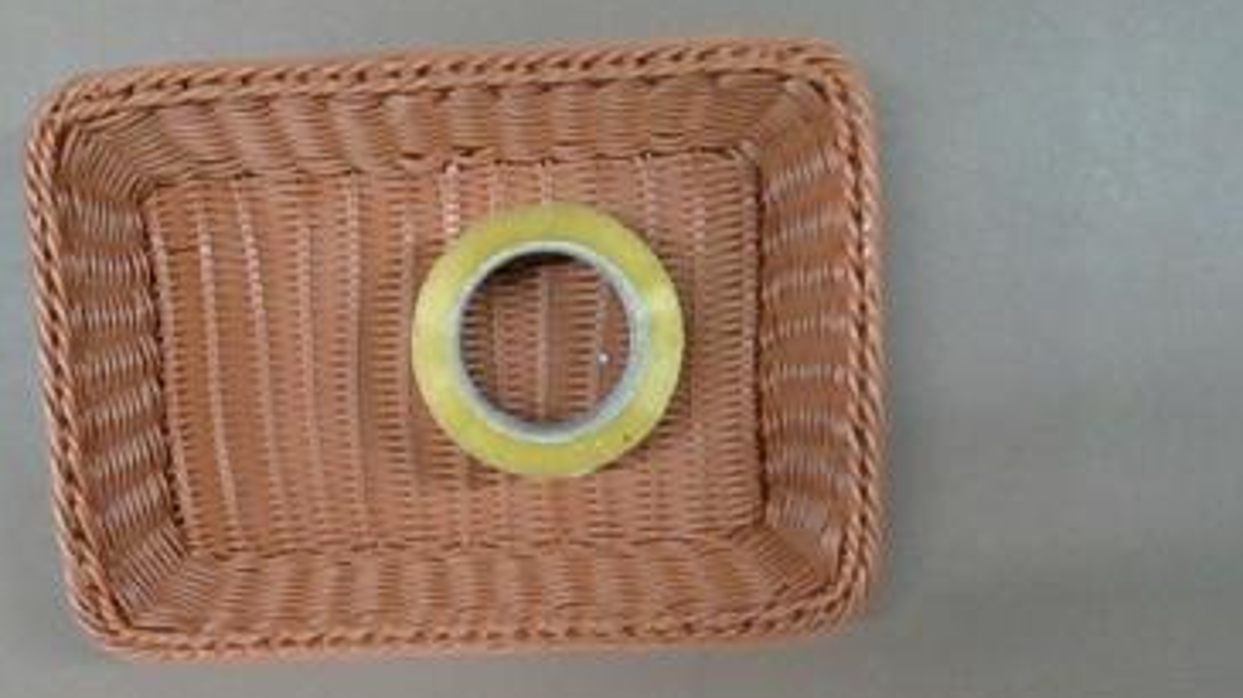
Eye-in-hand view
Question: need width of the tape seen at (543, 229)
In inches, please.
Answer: 4.4

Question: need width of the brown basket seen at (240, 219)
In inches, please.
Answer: 9.6

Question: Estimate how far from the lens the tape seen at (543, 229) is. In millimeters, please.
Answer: 546

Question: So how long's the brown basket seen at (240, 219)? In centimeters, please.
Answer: 34.4

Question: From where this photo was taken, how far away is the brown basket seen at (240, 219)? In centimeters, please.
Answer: 59.5

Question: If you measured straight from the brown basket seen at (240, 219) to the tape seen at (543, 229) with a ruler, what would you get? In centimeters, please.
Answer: 14.3

